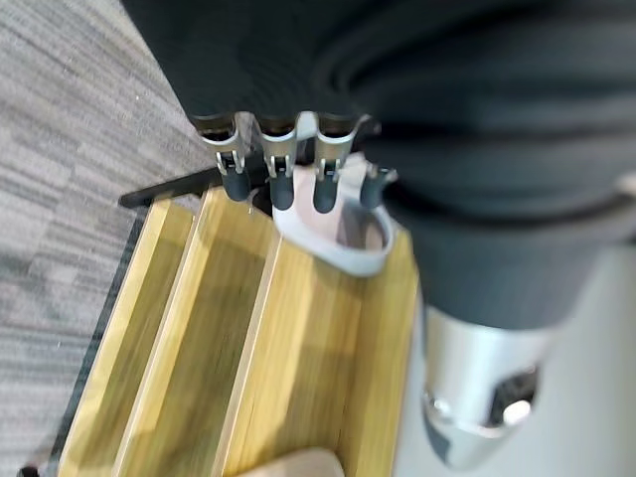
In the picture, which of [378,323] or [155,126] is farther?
[155,126]

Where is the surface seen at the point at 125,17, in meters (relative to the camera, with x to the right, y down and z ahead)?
(-0.402, -0.486, 0.618)

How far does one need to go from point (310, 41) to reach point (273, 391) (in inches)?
14.68

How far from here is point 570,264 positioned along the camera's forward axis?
2.69 inches

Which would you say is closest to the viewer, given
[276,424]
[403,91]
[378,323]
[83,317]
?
[403,91]

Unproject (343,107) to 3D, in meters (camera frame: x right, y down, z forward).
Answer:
(0.005, -0.040, 0.082)

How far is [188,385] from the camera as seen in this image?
1.467 feet

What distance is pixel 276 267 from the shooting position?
0.369 metres

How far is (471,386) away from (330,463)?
0.362 m

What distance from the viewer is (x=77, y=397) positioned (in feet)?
1.870

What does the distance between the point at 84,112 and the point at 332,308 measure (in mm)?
583

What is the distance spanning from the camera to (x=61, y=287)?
54.9 centimetres

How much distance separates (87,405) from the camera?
501 millimetres

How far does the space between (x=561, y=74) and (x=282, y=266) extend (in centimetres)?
34.1

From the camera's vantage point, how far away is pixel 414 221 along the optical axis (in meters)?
0.074

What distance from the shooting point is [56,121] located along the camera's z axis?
537mm

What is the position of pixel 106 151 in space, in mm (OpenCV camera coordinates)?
(-423, -205, 599)

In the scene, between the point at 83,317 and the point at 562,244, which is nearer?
the point at 562,244

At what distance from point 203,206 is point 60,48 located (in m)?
0.414

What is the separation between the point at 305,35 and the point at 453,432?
0.415 ft

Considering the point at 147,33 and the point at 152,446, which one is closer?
the point at 147,33

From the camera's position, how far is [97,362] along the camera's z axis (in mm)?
516

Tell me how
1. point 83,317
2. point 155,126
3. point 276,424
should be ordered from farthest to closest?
point 155,126 → point 83,317 → point 276,424
